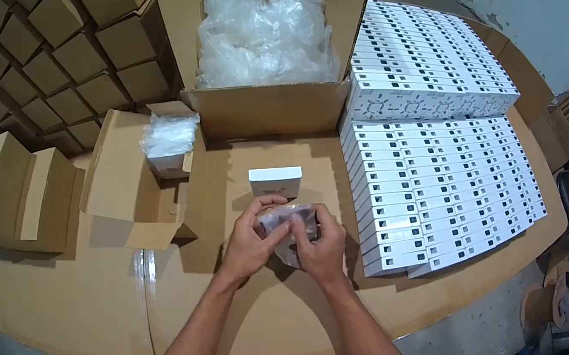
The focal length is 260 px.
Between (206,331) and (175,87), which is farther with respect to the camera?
(175,87)

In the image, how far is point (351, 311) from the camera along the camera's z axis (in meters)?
0.341

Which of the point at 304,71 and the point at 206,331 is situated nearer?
the point at 206,331

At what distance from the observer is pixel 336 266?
0.356m

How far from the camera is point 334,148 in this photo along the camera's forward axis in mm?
546

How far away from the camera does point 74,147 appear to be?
1.431 ft

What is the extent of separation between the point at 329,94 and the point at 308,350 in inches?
17.37

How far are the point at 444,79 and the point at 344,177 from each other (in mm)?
303

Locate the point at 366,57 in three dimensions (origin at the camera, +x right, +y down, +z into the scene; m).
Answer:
(0.157, -0.228, 0.443)

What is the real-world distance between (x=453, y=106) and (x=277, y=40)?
400mm

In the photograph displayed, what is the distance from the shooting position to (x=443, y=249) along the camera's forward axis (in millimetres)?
370

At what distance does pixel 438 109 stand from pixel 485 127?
0.174 m

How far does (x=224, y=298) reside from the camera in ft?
1.115

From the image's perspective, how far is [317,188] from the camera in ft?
1.624

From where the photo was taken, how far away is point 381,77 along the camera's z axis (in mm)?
417

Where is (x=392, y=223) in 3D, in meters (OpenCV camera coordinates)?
(0.173, 0.075, 0.392)

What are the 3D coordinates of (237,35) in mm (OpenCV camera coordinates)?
(-96, -286, 464)

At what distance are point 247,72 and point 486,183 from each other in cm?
53.9

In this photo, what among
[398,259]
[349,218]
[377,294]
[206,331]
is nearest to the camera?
[206,331]

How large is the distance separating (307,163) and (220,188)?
178 millimetres

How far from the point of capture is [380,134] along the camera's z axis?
0.468 meters

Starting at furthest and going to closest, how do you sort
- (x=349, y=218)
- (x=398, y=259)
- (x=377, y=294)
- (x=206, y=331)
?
(x=349, y=218) → (x=377, y=294) → (x=398, y=259) → (x=206, y=331)
